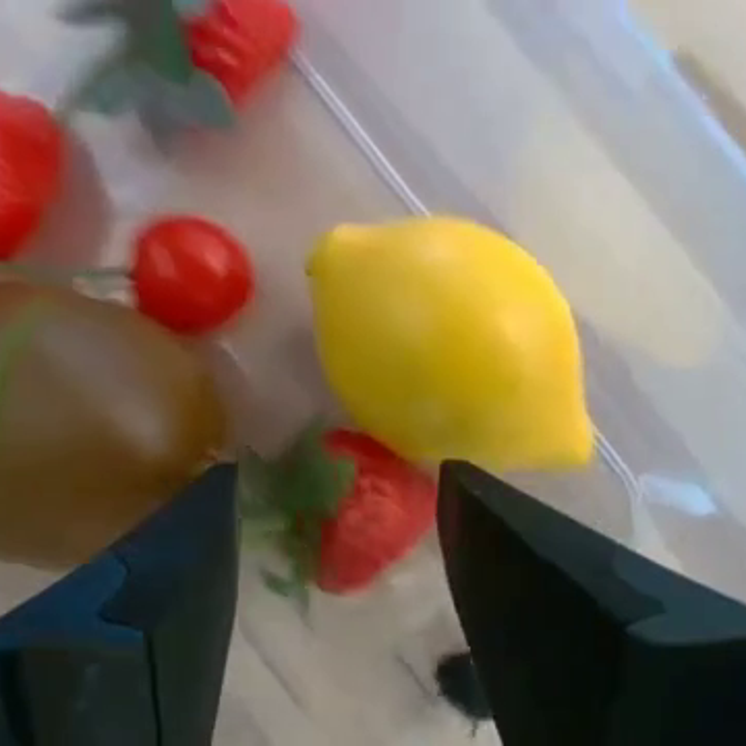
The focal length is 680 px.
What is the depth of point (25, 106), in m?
0.133
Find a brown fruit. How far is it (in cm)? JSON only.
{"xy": [40, 421], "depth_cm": 11.1}
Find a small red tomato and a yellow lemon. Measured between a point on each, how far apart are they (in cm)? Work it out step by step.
Small red tomato: pixel (193, 274), depth ≈ 13.1 cm
Yellow lemon: pixel (450, 340), depth ≈ 11.0 cm
Gap in the image plane ≈ 4.7 cm
Depth gap = 13.1 − 11.0 = 2.1 cm
Straight-line distance = √(gap in the image plane² + depth gap²) = √(4.7² + 2.1²) = 5.1 cm
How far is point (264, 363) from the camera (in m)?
0.160
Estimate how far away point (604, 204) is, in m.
0.158
